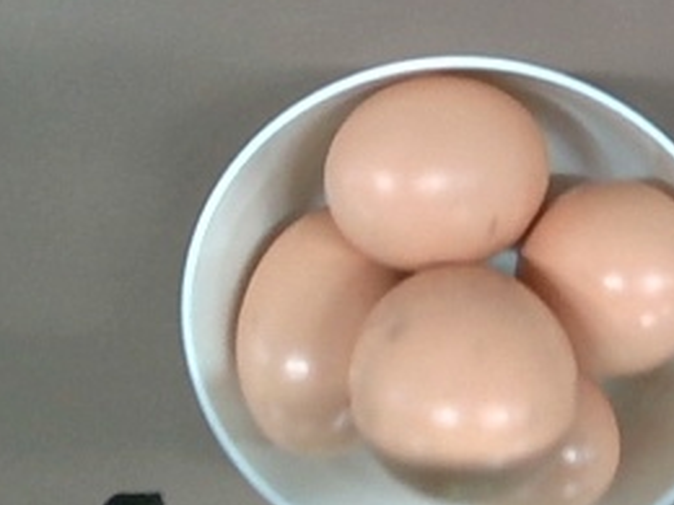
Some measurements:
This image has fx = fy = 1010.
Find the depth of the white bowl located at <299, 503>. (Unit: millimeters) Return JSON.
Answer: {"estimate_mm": 235}
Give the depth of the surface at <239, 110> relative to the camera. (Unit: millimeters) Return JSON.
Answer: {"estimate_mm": 254}
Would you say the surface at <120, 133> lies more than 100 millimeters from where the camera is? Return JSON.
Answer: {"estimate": true}
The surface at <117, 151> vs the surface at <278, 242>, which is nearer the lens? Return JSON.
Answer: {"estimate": "surface at <278, 242>"}
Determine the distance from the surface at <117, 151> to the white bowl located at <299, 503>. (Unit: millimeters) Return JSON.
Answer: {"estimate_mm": 98}
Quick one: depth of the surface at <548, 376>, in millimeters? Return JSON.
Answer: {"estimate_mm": 183}
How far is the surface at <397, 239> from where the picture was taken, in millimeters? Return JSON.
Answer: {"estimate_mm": 200}
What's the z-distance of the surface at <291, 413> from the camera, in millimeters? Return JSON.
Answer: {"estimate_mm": 221}
